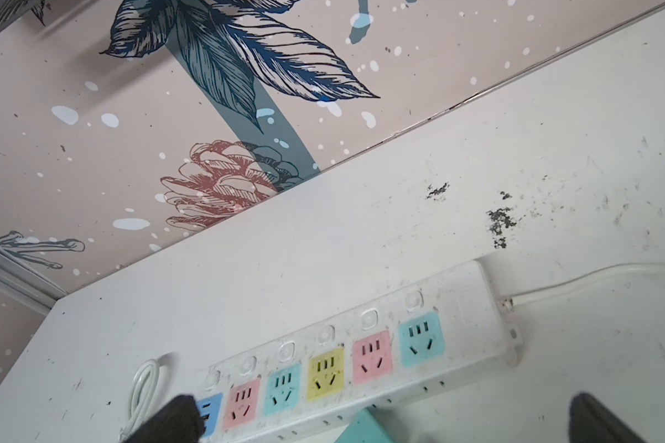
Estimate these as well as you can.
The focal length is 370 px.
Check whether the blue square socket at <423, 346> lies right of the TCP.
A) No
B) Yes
B
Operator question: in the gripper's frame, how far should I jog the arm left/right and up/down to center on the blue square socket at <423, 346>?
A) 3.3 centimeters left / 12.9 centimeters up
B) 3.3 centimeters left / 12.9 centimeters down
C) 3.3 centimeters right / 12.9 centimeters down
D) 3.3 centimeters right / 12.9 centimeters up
C
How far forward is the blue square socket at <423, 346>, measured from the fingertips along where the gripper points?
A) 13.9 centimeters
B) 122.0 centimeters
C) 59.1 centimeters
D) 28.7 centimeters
A
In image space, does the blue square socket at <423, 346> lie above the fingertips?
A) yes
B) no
A
